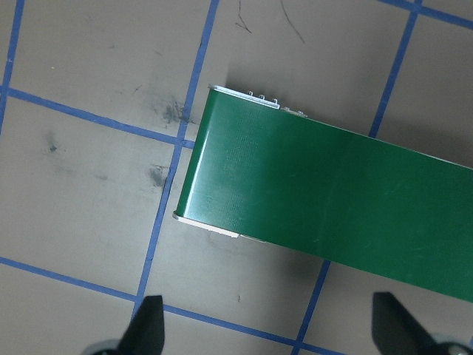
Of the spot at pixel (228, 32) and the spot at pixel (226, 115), the spot at pixel (226, 115) is higher.
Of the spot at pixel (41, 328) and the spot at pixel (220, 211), the spot at pixel (220, 211) is higher.
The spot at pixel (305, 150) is 2.6 in above the work surface.
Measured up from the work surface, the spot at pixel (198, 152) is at 2.6 in.
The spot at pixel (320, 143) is 2.6 in above the work surface.
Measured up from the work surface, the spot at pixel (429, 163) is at 2.6 in.
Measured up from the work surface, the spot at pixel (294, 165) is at 2.6 in.
